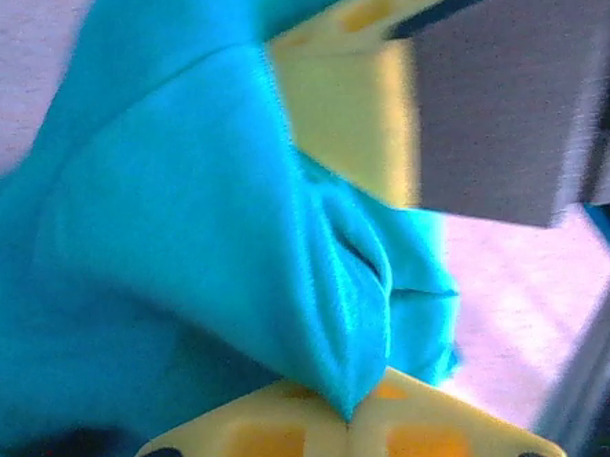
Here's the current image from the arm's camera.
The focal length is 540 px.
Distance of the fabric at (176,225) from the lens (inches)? 3.4 inches
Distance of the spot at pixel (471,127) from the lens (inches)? 3.4 inches
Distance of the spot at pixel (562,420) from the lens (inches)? 17.7 inches
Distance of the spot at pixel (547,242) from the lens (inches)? 21.9 inches
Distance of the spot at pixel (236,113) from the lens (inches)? 3.5 inches
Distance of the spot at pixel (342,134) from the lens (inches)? 3.7 inches
